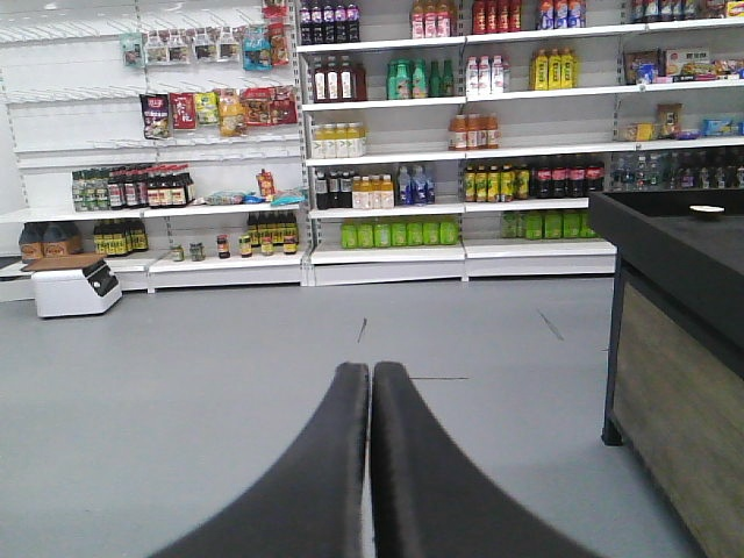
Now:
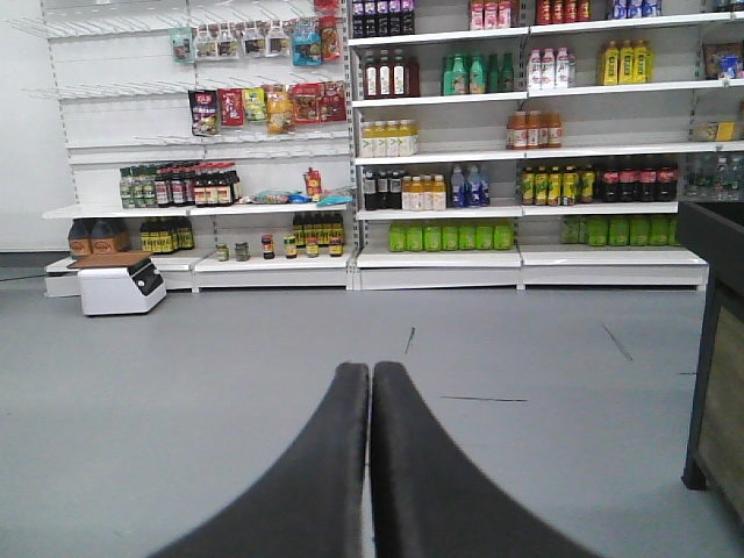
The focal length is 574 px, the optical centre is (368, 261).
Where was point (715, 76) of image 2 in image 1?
[634, 81]
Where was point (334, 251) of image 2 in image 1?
[288, 249]
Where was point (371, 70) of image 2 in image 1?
[319, 75]
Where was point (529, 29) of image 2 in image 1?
[466, 38]
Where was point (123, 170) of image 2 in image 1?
[75, 173]
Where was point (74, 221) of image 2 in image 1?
[25, 225]
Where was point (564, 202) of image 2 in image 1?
[502, 199]
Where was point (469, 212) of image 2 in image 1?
[415, 209]
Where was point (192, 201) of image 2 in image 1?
[146, 203]
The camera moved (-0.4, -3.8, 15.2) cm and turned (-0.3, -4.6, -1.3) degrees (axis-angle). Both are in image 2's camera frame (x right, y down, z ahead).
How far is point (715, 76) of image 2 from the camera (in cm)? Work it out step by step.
Same point in image 1: (634, 81)
Lens distortion: small
Without the rotation = (634, 81) rotated by (0.3, 4.6, 1.3) degrees = (697, 77)
Parallax in x = 697 - 715 = -18 px
Pixels from centre = 697 - 368 = 329 px
Depth = (focal length * move right - pixels from centre * move ahead) / parallax = (574 * (-0.4) - 329 * 15.2) / (-18) = (-229.6 - 5000.8) / (-18) = -5230.4 / (-18) = 290.6 cm
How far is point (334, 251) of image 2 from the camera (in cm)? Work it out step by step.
Same point in image 1: (288, 249)
Lens distortion: small
Without the rotation = (288, 249) rotated by (0.3, 4.6, 1.3) degrees = (335, 245)
Parallax in y = 245 - 251 = -6 px, too small to triangulate
Depth by eye ≈ 327.1 cm
